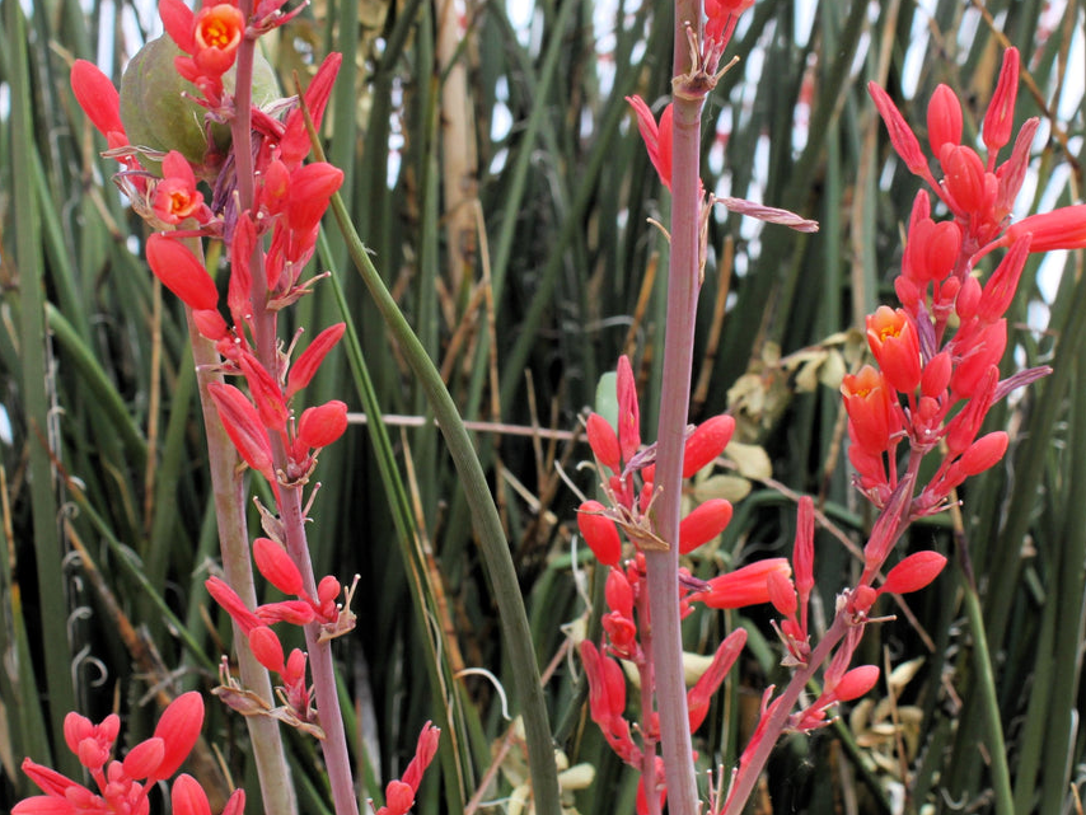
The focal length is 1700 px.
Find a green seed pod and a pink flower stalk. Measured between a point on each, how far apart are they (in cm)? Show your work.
Green seed pod: pixel (177, 108), depth ≈ 35.3 cm
Pink flower stalk: pixel (890, 452), depth ≈ 37.0 cm
Gap across the image ≈ 16.7 cm
Depth gap = 37.0 − 35.3 = 1.7 cm
Distance = √(gap across the image² + depth gap²) = √(16.7² + 1.7²) = 16.8 cm
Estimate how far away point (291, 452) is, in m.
0.36
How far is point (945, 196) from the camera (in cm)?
36.2
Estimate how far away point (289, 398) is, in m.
0.35
